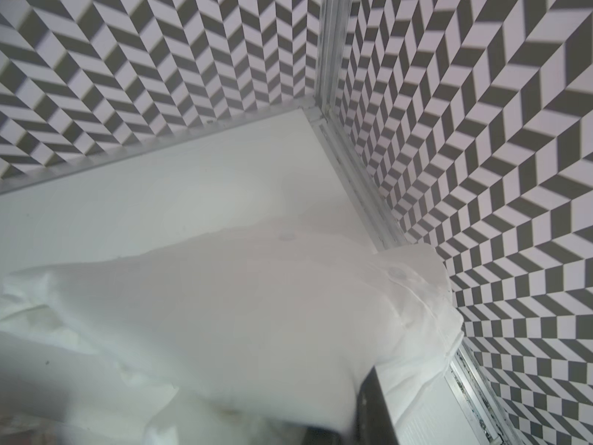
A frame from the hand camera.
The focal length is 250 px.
Input: What depth would a depth sensor at the camera report for the point at (298, 148)? Give it in centimeters.
Output: Estimated at 48.0 centimeters.
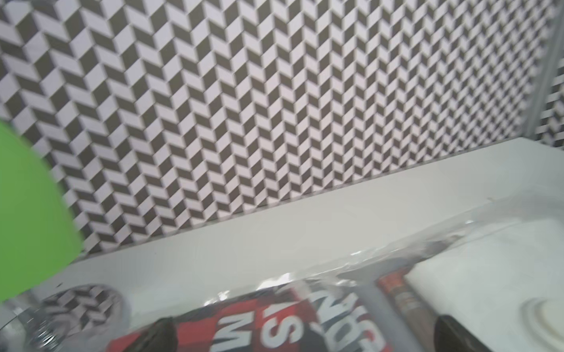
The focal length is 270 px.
Input: What depth would a depth sensor at the camera report for the point at (63, 96)? Give it in centimeters.
Output: Estimated at 35.3 centimeters.
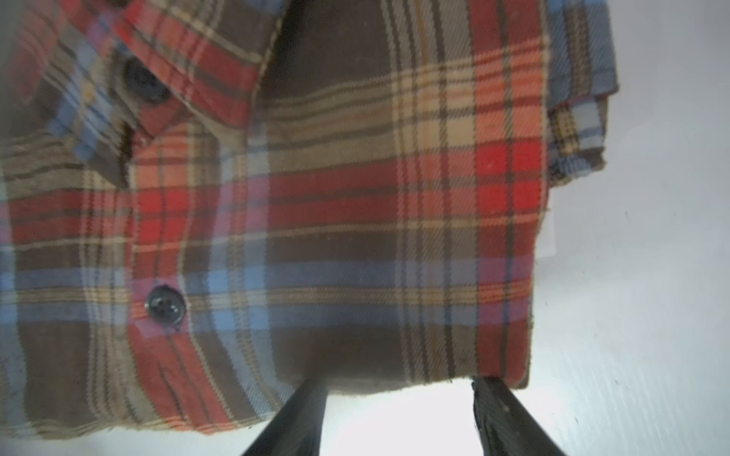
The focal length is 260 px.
Input: What depth would a depth sensor at the camera report for the point at (672, 61)? Give it in centimeters.
Output: Estimated at 11.2 centimeters.
